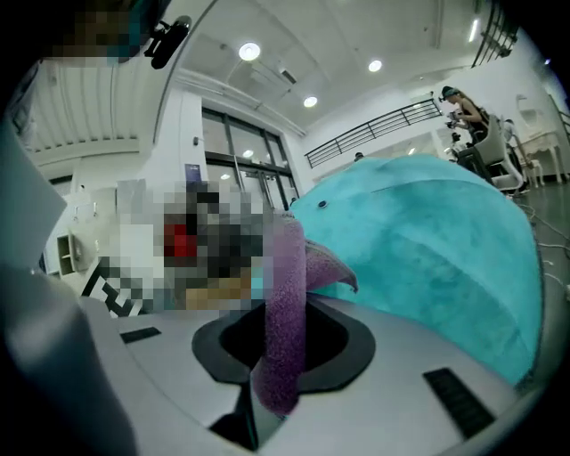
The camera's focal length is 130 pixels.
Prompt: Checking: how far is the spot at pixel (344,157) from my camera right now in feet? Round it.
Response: 16 ft.

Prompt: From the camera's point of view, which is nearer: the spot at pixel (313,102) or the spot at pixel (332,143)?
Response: The spot at pixel (313,102).

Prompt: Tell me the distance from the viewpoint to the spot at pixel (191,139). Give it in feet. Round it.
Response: 7 ft.

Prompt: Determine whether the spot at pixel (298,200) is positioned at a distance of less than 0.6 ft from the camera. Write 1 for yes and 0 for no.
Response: 0

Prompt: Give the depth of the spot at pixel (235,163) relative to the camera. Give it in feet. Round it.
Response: 11 ft.

